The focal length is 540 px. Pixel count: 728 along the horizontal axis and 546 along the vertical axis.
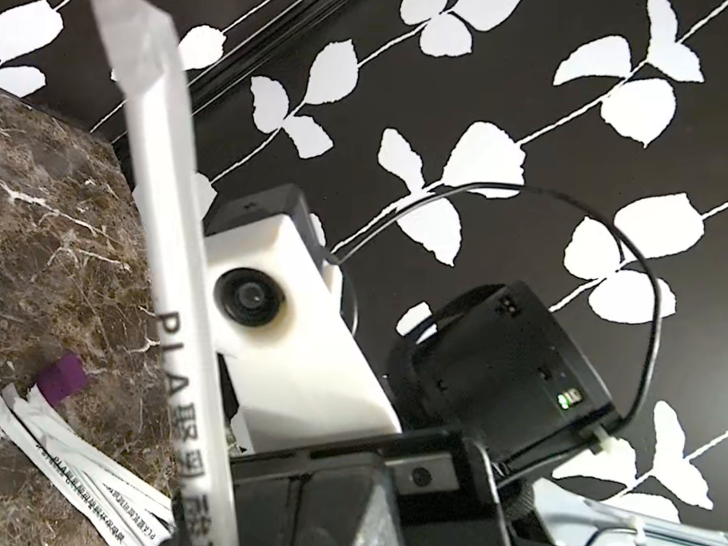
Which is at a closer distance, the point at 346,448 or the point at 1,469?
the point at 346,448

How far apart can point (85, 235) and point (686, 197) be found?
0.711m

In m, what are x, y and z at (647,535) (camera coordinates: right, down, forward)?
(0.143, 0.129, 0.334)

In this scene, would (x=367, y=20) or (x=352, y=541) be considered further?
(x=367, y=20)

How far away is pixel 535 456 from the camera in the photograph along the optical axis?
24.4 cm

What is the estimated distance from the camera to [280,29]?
2.629ft

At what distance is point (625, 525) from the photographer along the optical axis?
1.089 feet

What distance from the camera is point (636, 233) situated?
735 mm

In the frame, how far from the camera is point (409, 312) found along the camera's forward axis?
767 mm

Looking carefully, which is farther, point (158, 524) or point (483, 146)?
point (483, 146)

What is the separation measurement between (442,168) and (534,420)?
569 mm

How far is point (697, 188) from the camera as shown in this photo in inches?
28.69

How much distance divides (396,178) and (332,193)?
3.61 inches

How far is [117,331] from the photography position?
0.572 m

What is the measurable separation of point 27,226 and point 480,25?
62.9cm

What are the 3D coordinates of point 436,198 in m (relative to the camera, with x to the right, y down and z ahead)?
(0.089, -0.096, 0.766)

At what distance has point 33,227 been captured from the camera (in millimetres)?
506

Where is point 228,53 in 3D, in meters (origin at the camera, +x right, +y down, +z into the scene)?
(-0.208, -0.314, 0.783)

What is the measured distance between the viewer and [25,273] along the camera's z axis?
1.525ft

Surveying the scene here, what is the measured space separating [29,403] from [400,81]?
61.5 cm

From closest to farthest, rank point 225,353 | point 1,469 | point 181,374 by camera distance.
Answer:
point 181,374, point 225,353, point 1,469

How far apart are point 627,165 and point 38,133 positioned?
0.724 metres

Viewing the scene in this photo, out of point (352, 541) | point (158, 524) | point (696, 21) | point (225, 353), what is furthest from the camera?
point (696, 21)
